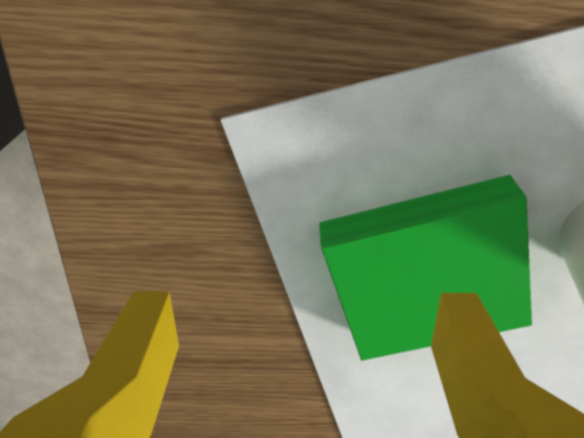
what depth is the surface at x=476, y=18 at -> 19.1 centimeters
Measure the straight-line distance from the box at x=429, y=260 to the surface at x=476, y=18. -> 10.8 centimeters
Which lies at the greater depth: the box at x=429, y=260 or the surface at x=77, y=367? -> The surface at x=77, y=367
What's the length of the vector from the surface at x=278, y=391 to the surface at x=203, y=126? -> 19.2 centimeters
